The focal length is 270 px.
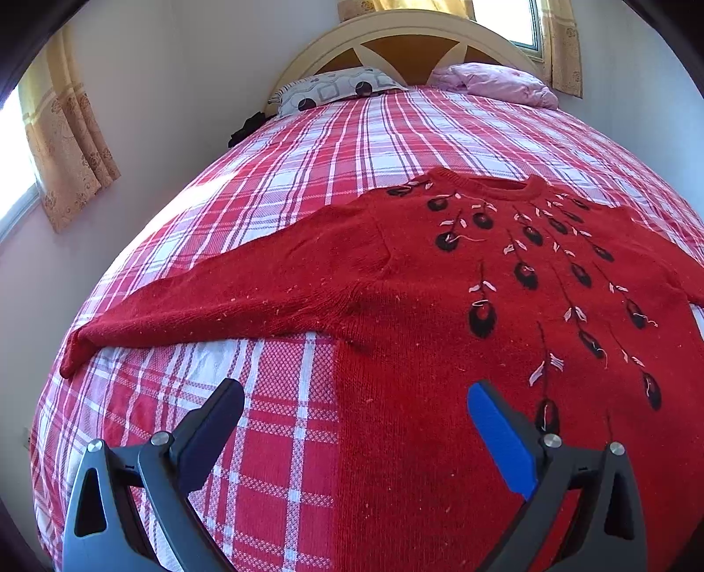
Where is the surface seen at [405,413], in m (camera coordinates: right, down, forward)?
(0.027, 0.060, 0.135)

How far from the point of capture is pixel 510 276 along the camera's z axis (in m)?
0.184

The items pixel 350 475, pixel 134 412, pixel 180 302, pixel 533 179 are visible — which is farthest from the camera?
pixel 533 179

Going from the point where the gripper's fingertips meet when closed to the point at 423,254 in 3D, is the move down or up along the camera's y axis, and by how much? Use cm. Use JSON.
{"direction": "up", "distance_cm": 7.4}

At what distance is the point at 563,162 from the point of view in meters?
0.344

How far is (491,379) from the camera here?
0.138 m

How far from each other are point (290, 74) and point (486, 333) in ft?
5.864

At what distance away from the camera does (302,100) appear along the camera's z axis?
91.4 centimetres

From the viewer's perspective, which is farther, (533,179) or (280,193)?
(280,193)

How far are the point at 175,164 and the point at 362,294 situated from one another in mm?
1698

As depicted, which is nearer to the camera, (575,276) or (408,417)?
(408,417)

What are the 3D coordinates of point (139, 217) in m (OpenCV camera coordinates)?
(-1.083, -0.432, 0.996)

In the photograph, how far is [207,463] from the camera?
6.9 cm

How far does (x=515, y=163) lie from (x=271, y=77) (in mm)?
1647

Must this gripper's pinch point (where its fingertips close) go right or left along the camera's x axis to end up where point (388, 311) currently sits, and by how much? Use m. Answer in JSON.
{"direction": "right", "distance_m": 0.023}

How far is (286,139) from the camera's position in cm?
61.0

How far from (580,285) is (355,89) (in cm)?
122.4

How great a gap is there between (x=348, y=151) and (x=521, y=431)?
486 mm

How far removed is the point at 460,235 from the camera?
22.7 centimetres

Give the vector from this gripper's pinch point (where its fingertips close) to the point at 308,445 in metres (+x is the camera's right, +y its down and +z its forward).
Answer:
(-0.026, 0.047, 0.008)

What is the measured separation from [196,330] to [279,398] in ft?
0.324

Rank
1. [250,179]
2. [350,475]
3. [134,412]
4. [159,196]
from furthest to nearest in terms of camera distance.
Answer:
[159,196] > [250,179] > [134,412] > [350,475]

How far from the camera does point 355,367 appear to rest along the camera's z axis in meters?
0.156

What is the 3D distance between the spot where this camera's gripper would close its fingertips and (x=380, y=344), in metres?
0.044

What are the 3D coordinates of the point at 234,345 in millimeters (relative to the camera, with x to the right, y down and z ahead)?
(-94, 34, 196)

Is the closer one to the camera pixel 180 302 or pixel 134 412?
pixel 134 412

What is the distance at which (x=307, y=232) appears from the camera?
27.2cm
